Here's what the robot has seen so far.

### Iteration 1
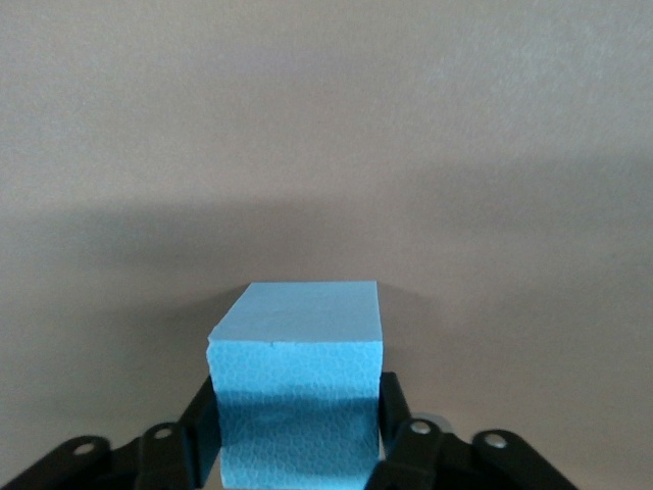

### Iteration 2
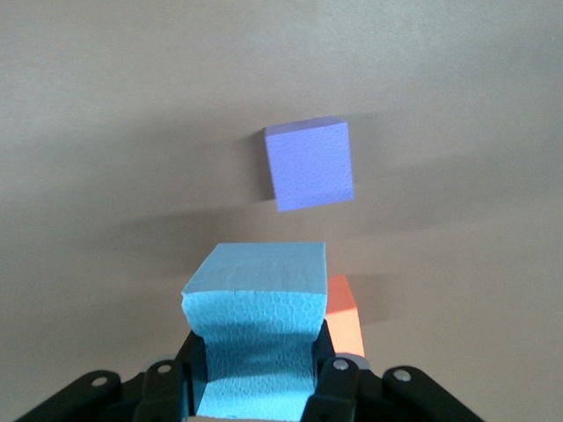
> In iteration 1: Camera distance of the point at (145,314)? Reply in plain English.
Around 7.8 inches.
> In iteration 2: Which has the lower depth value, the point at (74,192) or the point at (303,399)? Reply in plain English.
The point at (303,399) is closer.
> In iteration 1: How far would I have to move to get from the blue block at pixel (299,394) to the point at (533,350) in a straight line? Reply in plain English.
4.7 inches or so.
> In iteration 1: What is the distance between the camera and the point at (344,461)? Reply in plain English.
5.2 inches from the camera.
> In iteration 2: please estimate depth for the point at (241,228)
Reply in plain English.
13.2 inches or so.
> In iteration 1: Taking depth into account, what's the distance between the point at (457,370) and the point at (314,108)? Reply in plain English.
Roughly 5.5 inches.
